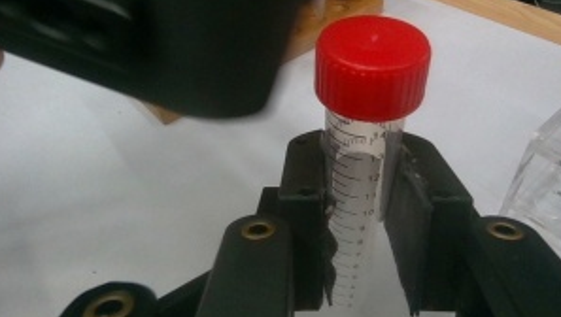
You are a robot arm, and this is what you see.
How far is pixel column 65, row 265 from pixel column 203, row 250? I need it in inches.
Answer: 2.9 in
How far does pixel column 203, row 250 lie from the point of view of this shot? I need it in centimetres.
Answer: 22.8 cm
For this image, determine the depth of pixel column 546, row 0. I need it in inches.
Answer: 63.6 in
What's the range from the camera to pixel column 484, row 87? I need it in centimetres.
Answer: 29.7 cm
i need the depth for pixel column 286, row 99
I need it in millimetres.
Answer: 314 mm
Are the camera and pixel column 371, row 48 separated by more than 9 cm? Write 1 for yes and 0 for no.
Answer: 0
